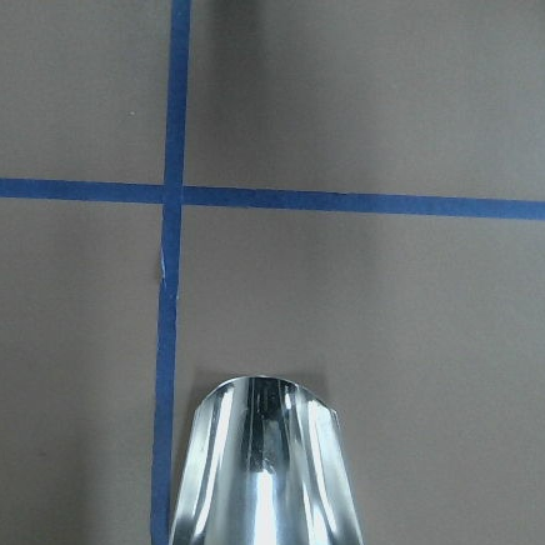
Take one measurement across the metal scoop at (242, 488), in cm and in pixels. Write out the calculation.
Real size ≈ 8.9 cm
Edges: (180, 488), (349, 488)
Size in the image = 349 − 180 = 169 px
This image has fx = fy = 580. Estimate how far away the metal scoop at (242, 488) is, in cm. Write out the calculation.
Distance = focal length × real size / size in the image = 580 × 8.9 / 169 = 30.5 cm
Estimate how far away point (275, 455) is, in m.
0.298
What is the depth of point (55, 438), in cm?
31.0
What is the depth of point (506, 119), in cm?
32.0
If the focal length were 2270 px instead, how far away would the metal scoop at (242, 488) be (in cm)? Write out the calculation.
Distance = focal length × real size / size in the image = 2270 × 8.9 / 169 = 119.5 cm
